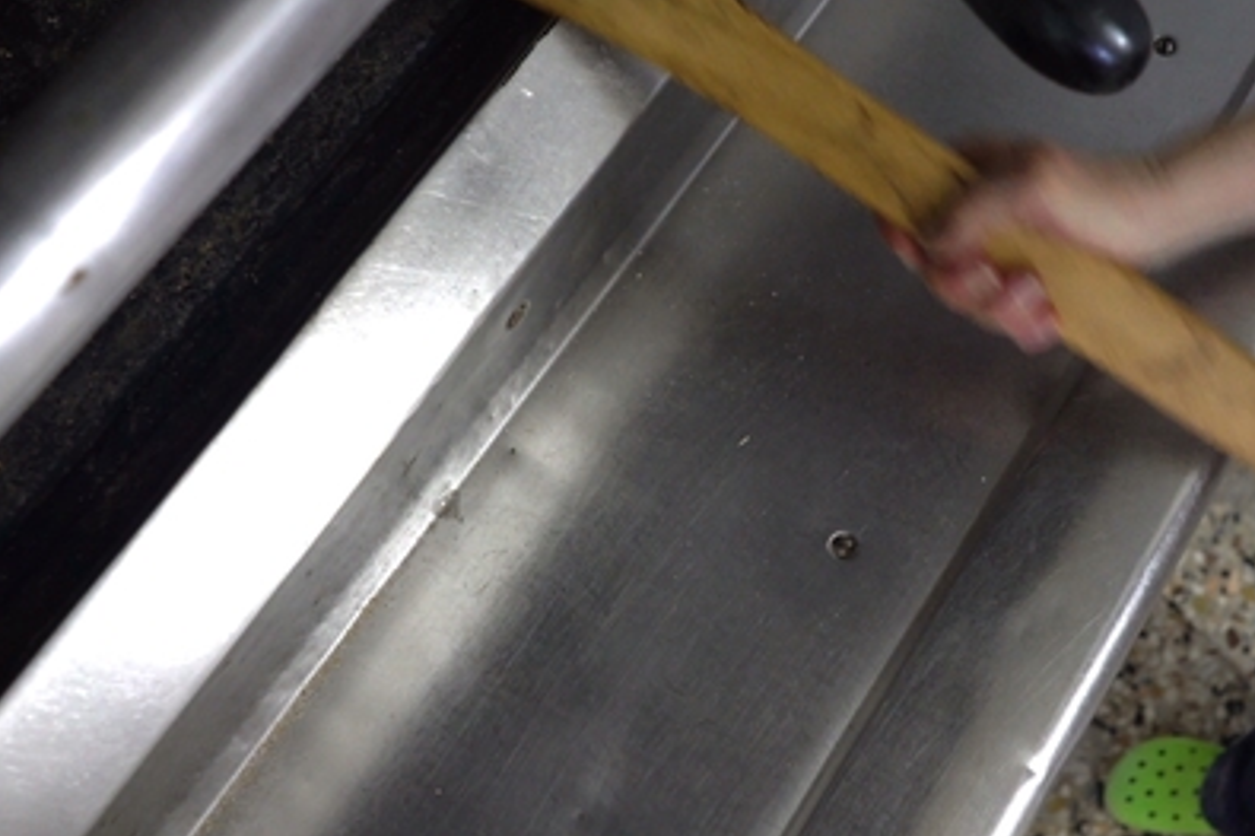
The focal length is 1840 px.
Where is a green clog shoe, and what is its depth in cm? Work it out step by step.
Position in the image: (1161, 786)
Edge pixels: (1110, 812), (1221, 751)
Apparent size = √((1221 − 1110)² + (812 − 751)²) = 127 px
Real size ≈ 13.0 cm
Distance from the camera = focal length × real size ÷ apparent size = 1840 × 13.0 ÷ 127 = 188.3 cm
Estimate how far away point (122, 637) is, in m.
0.79
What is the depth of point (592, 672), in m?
1.01
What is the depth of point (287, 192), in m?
0.85
